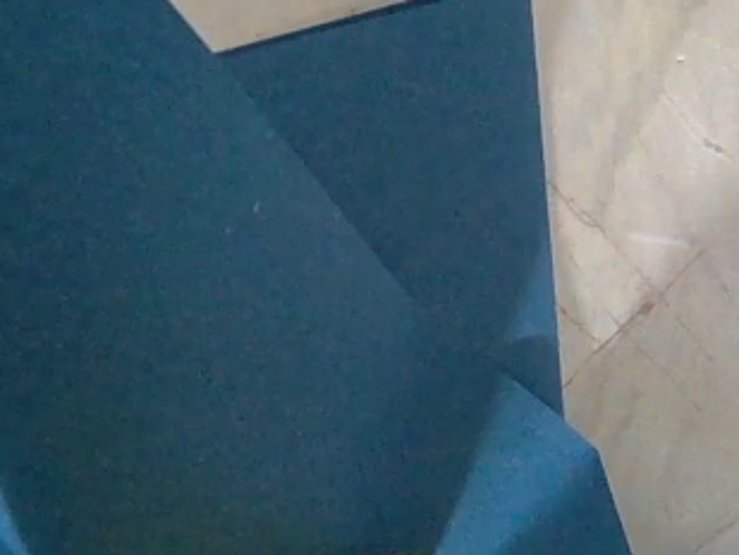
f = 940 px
Which is nearer to the camera, would you say: point [149, 29] or point [589, 474]?
point [149, 29]
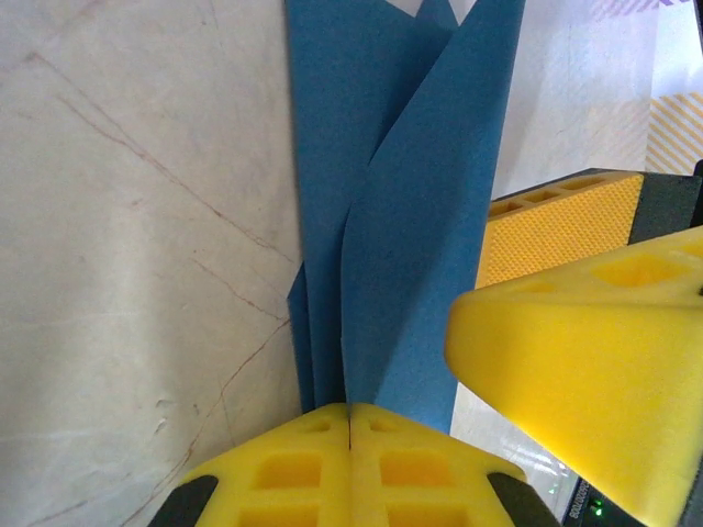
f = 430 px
Which is nearer to the camera, would you say: point [48, 490] or point [338, 66]?
point [48, 490]
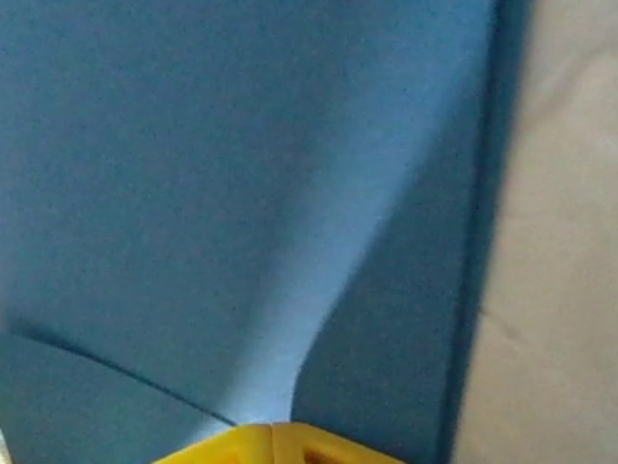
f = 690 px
Which is nearer to the camera, would you say: point [128, 360] or point [18, 400]?
point [128, 360]
